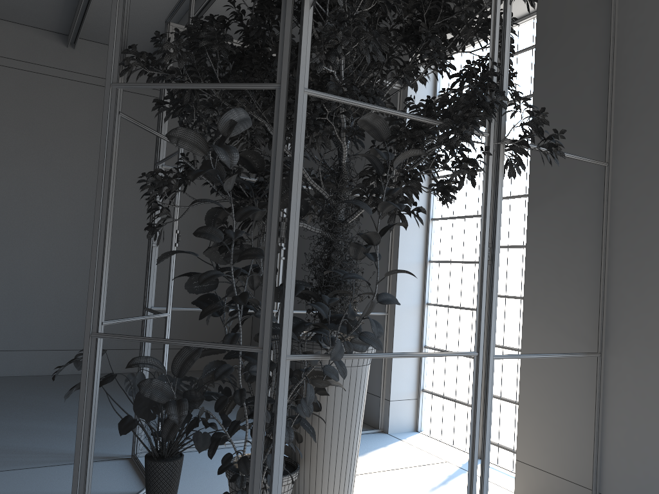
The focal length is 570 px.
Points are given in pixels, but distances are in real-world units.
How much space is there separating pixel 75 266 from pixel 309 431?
5245 mm

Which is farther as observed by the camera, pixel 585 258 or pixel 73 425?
pixel 73 425

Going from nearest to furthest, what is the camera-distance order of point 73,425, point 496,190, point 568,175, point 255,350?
point 255,350, point 496,190, point 568,175, point 73,425

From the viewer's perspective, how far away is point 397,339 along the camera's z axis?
217 inches

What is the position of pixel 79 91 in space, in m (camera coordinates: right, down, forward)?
(-3.23, -2.01, 7.37)

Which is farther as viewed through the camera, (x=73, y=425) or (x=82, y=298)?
(x=82, y=298)

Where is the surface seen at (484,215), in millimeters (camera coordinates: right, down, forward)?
(790, -159, 2912)

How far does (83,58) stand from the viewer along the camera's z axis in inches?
291

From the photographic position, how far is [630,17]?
339 centimetres

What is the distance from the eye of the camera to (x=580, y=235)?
3.57 metres

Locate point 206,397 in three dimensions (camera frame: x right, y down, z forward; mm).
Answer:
(-705, 868, 3284)

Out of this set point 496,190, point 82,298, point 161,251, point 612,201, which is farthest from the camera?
point 161,251

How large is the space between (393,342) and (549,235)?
2.15 m

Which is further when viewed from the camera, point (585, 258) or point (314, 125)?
point (585, 258)

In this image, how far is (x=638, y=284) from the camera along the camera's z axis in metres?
3.22

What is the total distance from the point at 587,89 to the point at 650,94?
1.42 feet

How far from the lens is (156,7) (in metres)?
6.34

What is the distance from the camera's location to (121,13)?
2531 millimetres

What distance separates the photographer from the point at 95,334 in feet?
8.07

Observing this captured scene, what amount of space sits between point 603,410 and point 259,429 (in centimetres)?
217

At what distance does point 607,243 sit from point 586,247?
150mm

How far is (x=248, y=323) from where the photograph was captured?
850 cm

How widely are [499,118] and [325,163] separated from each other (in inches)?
44.1
